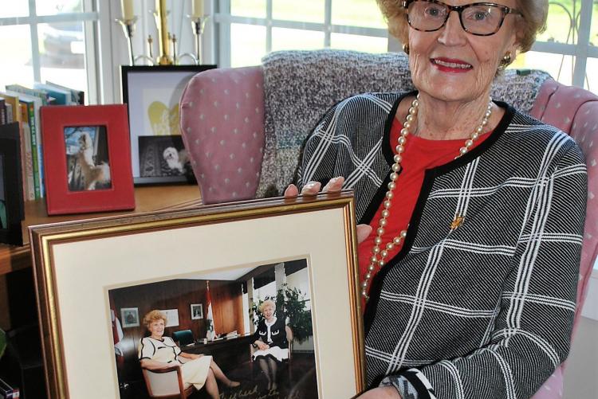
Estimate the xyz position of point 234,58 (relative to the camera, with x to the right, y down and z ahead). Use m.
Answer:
(-0.24, -0.52, 2.57)

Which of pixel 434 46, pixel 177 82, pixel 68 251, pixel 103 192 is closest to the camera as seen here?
pixel 68 251

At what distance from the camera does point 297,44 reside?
233cm

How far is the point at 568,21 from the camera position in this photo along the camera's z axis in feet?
5.57

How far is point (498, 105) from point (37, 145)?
3.60 ft

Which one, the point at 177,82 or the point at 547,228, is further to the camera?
the point at 177,82

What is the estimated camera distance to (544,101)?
1380 millimetres

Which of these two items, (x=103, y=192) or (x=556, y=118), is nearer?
(x=556, y=118)

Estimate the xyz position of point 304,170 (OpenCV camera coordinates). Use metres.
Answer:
(0.01, -0.06, 1.42)

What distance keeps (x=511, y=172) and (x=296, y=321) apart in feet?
1.52

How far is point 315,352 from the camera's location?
94cm

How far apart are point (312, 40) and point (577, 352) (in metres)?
1.24

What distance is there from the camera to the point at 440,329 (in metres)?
1.13

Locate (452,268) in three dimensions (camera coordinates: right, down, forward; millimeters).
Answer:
(250, 113, 1132)

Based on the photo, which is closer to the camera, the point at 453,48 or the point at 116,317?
the point at 116,317

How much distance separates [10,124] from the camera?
1351 millimetres

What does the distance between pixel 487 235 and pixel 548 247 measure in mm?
101

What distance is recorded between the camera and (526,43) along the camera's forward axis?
125 centimetres

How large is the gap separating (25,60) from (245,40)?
0.75 metres

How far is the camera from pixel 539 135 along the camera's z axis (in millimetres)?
1164

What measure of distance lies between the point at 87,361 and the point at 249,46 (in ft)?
6.02

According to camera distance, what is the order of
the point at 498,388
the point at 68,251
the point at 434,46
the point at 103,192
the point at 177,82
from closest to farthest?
the point at 68,251, the point at 498,388, the point at 434,46, the point at 103,192, the point at 177,82

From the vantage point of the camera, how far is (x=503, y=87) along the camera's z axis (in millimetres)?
1412
